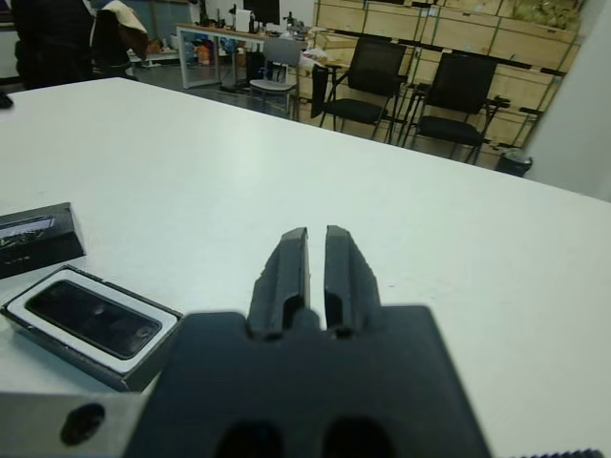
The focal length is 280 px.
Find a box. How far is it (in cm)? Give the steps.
Position in the image: (107, 329)
Endpoints: (70, 363), (106, 282)
Apparent size = sqrt((106 - 70)^2 + (363 - 282)^2) = 89 px
True size: about 5.4 cm
Depth = focal length * true size / apparent size = 280 * 5.4 / 89 = 17.0 cm
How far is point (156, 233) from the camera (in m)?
0.279
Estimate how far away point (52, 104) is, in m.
0.548
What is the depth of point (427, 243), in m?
0.321
